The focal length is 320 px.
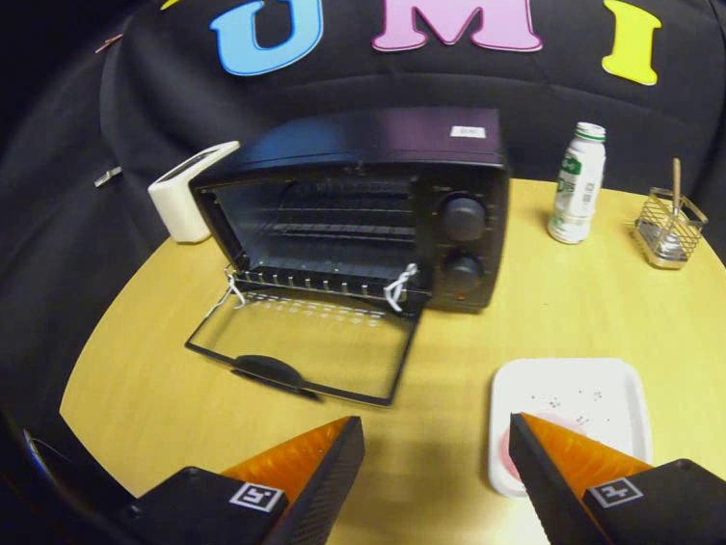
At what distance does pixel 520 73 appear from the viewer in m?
0.480

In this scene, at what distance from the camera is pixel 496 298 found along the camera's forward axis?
13.58 inches

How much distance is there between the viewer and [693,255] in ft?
1.028

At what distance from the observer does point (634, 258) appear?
344mm

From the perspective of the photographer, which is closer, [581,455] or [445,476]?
[581,455]

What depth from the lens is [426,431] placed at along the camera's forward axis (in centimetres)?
24.3

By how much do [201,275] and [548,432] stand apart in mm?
554

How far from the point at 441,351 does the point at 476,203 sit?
0.578 feet

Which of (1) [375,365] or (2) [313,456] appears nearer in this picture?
(2) [313,456]

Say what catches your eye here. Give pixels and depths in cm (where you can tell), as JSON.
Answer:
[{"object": "small wire basket", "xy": [670, 225]}, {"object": "green label", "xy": [571, 167], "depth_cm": 33.3}, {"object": "white box-shaped appliance", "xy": [185, 192]}, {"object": "white square plate", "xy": [577, 395], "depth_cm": 22.7}, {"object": "black toaster oven", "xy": [375, 205]}]

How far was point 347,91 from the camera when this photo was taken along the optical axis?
1.936ft

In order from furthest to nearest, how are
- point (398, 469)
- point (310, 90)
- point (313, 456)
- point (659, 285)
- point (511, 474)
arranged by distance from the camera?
1. point (310, 90)
2. point (659, 285)
3. point (398, 469)
4. point (511, 474)
5. point (313, 456)

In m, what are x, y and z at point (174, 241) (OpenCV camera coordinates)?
(-0.453, -0.088, 0.646)

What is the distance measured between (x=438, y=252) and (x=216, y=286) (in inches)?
14.42

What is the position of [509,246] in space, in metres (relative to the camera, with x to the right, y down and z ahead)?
(0.206, -0.045, 0.415)

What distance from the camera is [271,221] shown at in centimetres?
44.9

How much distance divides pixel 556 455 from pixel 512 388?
19.3 cm

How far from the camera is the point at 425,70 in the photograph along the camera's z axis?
20.79 inches
